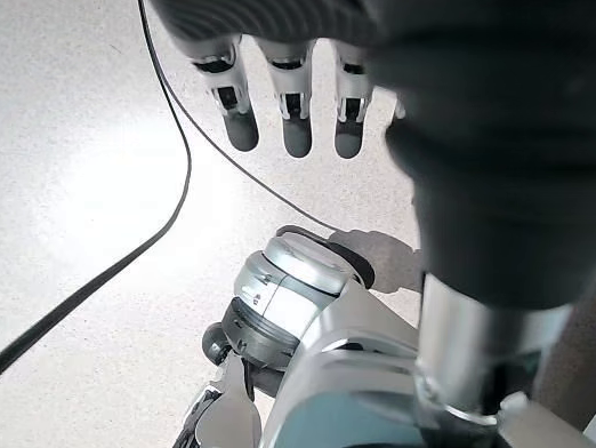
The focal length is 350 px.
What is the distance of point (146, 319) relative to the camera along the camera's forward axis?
64.3cm

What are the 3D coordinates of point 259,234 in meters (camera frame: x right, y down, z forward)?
(-0.070, 0.020, 0.646)

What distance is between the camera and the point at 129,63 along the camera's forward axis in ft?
2.088

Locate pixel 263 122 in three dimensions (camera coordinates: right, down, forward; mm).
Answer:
(-63, -186, 671)

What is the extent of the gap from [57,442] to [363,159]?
2.519 feet

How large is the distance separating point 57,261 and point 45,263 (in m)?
0.022

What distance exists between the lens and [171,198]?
642mm

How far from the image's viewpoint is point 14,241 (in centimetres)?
64.6

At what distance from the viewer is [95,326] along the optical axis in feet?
2.115

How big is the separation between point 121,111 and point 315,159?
0.342 metres

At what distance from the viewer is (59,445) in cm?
64.8

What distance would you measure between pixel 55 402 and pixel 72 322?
15.2cm

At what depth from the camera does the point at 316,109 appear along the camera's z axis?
0.677m

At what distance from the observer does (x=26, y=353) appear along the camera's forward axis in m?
0.650
